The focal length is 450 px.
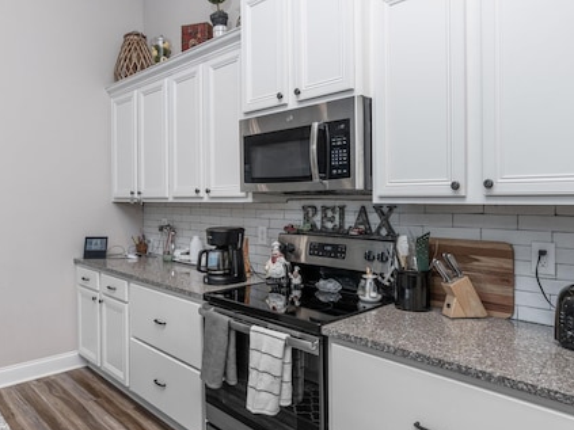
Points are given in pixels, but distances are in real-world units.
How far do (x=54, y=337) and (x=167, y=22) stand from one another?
2609 millimetres

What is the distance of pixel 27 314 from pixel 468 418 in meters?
3.05

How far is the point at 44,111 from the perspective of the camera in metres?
3.22

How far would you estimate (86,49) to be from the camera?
3.43 m

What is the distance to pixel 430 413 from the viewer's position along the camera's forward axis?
1.36m

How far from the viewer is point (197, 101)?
269cm

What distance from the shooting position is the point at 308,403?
170cm

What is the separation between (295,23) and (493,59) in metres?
0.88

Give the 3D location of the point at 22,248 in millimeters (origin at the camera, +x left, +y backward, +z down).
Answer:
(1924, -3126, 246)

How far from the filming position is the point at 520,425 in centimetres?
119

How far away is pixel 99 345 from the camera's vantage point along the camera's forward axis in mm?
3061

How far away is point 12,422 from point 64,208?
1500 millimetres

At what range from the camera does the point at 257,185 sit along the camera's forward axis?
225cm

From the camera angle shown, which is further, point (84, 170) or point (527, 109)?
point (84, 170)

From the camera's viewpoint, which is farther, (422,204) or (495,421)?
(422,204)

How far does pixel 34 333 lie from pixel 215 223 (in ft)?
5.21

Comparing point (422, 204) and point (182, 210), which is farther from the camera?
point (182, 210)

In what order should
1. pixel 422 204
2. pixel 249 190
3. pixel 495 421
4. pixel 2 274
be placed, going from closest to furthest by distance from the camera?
pixel 495 421 → pixel 422 204 → pixel 249 190 → pixel 2 274

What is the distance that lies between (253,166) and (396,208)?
729 mm

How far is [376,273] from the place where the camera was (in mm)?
2043

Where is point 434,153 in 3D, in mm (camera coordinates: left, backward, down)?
(-527, -1658, -220)

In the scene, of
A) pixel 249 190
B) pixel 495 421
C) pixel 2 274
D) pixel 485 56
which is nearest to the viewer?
pixel 495 421

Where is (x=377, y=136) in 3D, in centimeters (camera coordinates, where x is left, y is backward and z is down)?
(-35, -181, -31)
